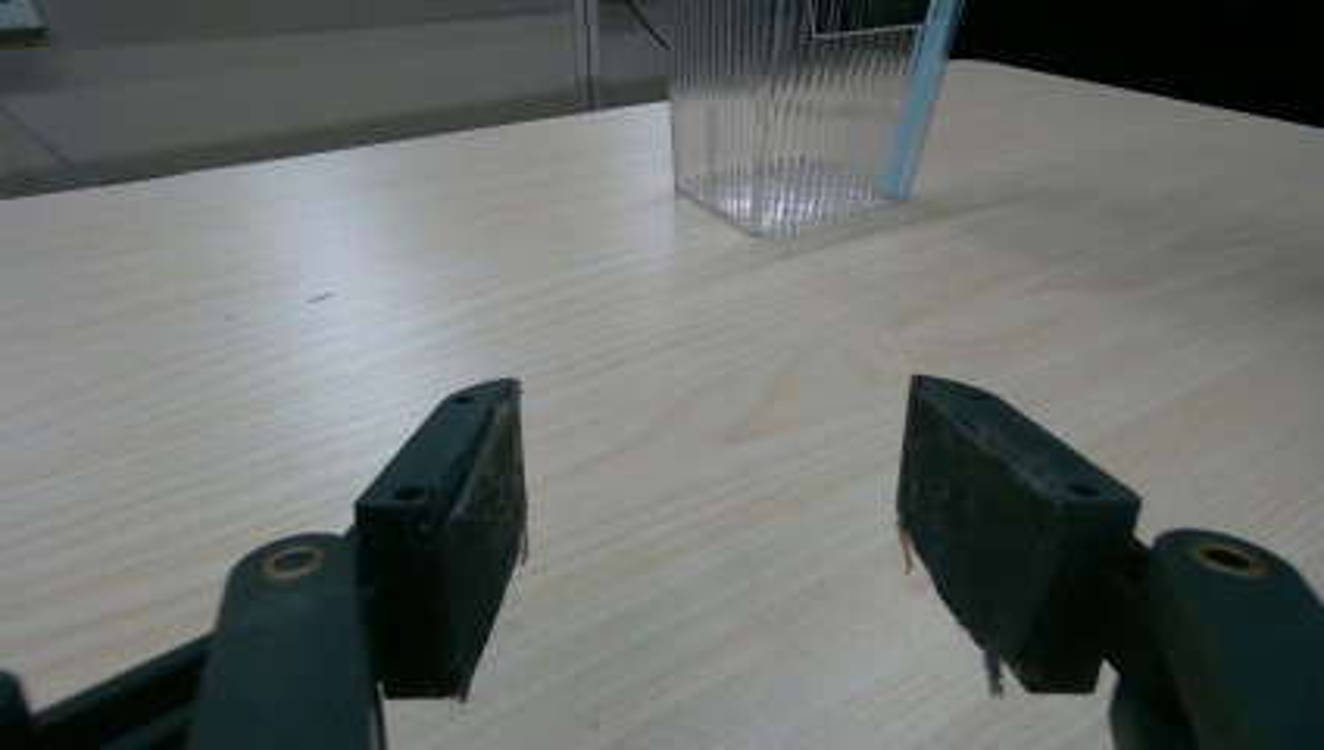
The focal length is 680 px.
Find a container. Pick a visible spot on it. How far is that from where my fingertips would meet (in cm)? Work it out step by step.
Where the fingertips would meet: pixel (723, 413), depth ≈ 11.2 cm
Container: pixel (807, 76), depth ≈ 27.0 cm
Ahead = object depth − fingertip depth = 27.0 − 11.2 = 15.8 cm
Right of the fingertips ≈ 4.9 cm
Down from the fingertips ≈ -12.5 cm
Total distance = √(ahead² + right² + down²) = √(15.8² + 4.9² + (-12.5)²) = 20.7 cm
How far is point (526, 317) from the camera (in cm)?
25.3
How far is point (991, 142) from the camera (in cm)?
43.5
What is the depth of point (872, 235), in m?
0.32
